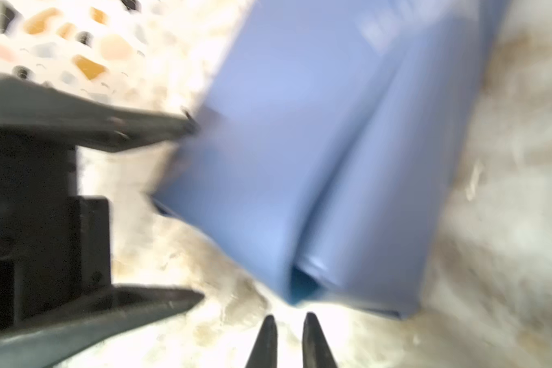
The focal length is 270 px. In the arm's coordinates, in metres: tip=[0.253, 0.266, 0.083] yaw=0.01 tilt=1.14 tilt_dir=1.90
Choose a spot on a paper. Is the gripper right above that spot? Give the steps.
Paper: pixel (327, 120)
Going straight down, the gripper lands at: (356, 338)
Error right in the picture ~ 0.031 m, after correcting for the viewing angle (in raw pixels, the point is left of the landing spot)
Error up in the picture ~ 0.060 m
Picture right, in the arm's axes = (cos(yaw), sin(yaw)) = (cos(0.01), sin(0.01)) = (1.000, 0.010)
Picture up, in the arm's axes = (-sin(yaw), cos(yaw)) = (-0.010, 1.000)
Move = error right * picture right + error up * picture up = 0.031 * (1.000, 0.010) + 0.060 * (-0.010, 1.000) = (0.030, 0.060) m
New position = tip + move = (0.253, 0.266) + (0.030, 0.060) = (0.283, 0.326) m
Distance to move = sqrt(0.030**2 + 0.060**2) = 0.067 m
Lined up (within 0.02 m)? 0.067 >= 0.02, so no
